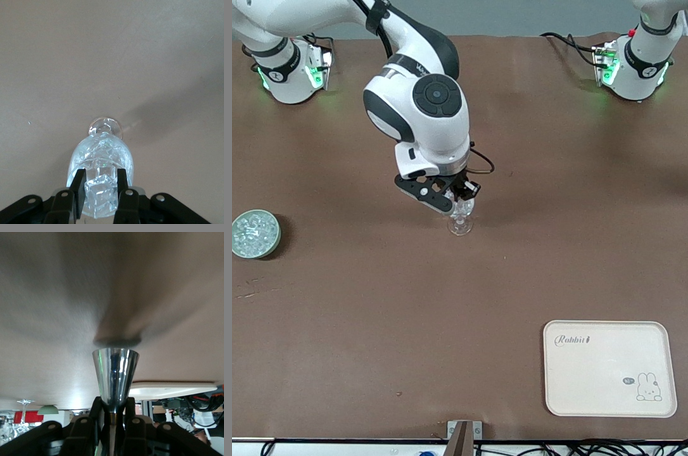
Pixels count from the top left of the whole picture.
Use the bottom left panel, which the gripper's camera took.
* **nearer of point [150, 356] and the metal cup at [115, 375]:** the metal cup at [115, 375]
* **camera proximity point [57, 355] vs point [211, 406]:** point [57, 355]
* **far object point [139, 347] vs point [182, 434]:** point [139, 347]
